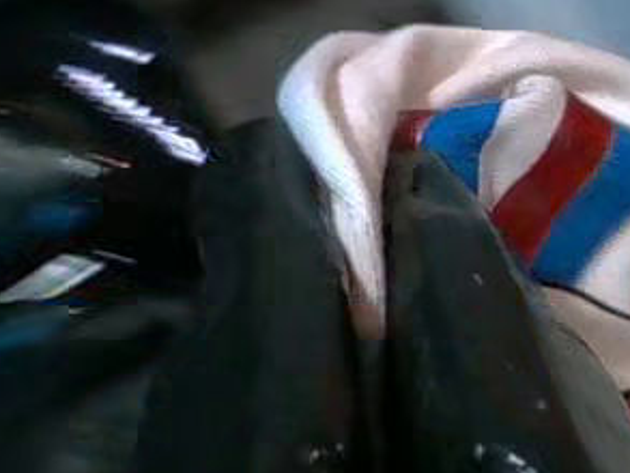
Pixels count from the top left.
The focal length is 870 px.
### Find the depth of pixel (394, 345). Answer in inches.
2.8 inches

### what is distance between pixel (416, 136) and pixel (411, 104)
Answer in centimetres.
0.6 centimetres

